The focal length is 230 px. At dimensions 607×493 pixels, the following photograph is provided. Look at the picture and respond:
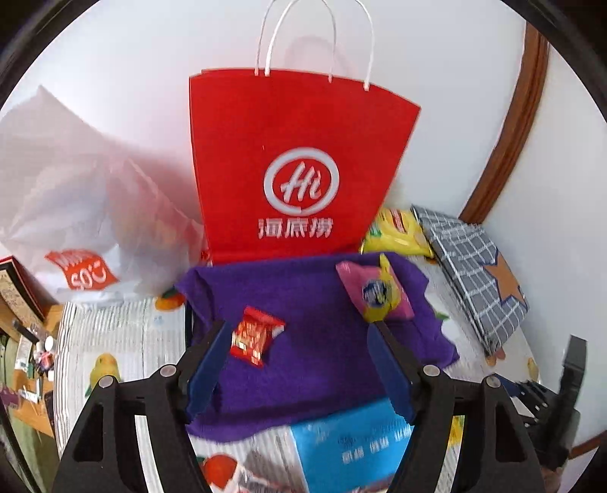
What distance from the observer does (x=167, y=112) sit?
22.7 centimetres

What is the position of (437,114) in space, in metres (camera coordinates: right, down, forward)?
(0.268, -0.290, 0.324)

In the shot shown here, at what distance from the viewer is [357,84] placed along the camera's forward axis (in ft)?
0.527

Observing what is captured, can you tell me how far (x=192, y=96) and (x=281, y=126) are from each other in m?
0.086

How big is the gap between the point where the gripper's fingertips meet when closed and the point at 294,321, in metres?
0.178

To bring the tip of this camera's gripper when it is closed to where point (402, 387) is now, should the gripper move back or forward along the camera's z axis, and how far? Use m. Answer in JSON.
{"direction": "back", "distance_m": 0.062}

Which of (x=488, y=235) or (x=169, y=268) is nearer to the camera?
(x=169, y=268)

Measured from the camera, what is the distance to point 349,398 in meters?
0.241

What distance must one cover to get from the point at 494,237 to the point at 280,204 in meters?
0.631

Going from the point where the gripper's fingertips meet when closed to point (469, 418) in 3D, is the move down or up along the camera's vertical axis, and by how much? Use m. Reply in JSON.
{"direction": "down", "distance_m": 0.021}

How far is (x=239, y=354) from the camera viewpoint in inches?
9.73

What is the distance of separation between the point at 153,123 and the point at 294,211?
0.239 m

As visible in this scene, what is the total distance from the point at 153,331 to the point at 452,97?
2.130ft

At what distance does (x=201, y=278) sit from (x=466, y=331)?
445 millimetres

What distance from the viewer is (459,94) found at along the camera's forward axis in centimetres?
28.8

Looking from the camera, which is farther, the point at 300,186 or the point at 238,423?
the point at 300,186

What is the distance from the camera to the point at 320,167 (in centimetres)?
23.1

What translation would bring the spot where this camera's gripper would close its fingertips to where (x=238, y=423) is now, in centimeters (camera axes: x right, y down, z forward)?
(-6.1, 12.3, 5.5)

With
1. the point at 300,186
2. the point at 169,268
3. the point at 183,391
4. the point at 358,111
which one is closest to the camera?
the point at 183,391

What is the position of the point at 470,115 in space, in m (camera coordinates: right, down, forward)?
(0.373, -0.324, 0.327)

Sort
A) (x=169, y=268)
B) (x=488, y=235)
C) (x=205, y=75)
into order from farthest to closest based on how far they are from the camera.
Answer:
(x=488, y=235) > (x=169, y=268) > (x=205, y=75)

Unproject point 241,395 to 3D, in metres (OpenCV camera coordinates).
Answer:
(-0.066, 0.149, 0.229)

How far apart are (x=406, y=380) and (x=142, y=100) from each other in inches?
14.96

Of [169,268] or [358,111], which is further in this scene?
[169,268]

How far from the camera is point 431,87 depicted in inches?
10.93

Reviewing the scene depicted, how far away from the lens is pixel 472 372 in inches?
10.88

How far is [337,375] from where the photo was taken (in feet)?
0.856
